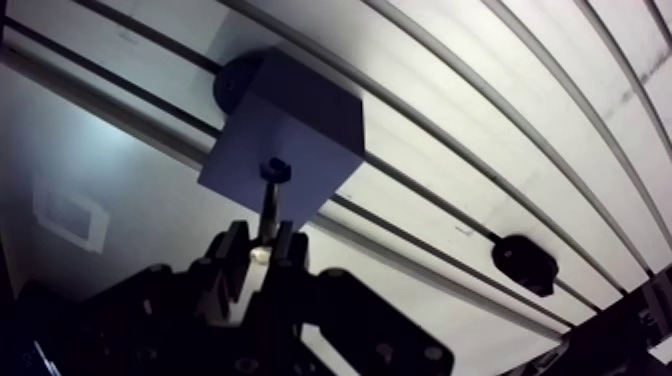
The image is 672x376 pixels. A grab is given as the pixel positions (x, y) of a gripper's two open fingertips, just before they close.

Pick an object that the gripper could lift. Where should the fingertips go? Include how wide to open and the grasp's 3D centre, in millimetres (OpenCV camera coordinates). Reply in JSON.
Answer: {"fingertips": [[505, 279], [550, 240]], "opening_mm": 71, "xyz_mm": [206, 66, 363]}

